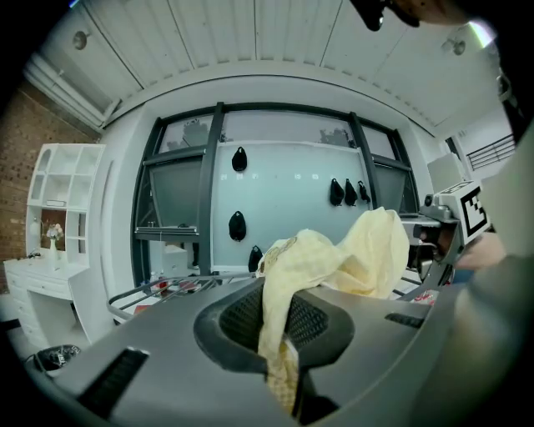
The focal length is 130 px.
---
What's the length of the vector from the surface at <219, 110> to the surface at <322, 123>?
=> 122.6 cm
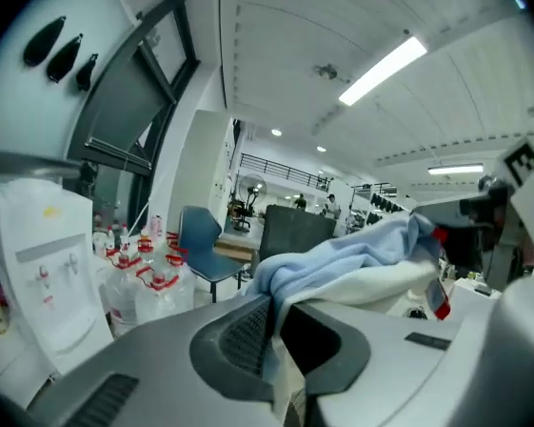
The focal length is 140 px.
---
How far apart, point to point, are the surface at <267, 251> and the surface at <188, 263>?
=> 56.6 cm
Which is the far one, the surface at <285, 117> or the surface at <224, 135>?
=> the surface at <285, 117>
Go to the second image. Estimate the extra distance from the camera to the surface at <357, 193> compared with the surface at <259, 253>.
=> 213.8 cm
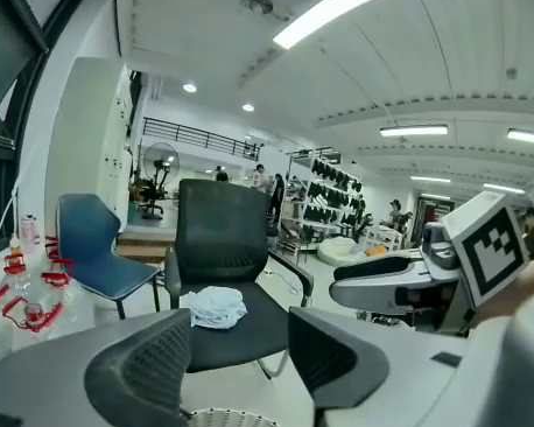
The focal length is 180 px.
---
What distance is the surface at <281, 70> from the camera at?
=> 213.2 cm
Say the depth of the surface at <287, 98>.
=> 285.2 cm
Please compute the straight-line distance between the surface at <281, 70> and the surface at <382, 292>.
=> 289.0 cm
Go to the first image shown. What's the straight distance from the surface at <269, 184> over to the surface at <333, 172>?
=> 67.6 cm
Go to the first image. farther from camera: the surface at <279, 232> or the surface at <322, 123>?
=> the surface at <322, 123>
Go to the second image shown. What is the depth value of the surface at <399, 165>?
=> 250.3 cm
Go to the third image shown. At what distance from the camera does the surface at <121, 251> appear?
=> 153.5 cm
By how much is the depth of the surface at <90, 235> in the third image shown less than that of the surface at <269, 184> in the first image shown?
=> 50.7 cm
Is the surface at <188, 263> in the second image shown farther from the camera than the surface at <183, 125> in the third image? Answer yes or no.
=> no
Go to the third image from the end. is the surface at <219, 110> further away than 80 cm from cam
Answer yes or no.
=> yes
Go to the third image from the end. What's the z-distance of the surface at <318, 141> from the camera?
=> 124.8 cm
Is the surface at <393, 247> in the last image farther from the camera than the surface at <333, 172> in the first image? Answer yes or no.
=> yes
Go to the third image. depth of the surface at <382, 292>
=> 12.8 cm
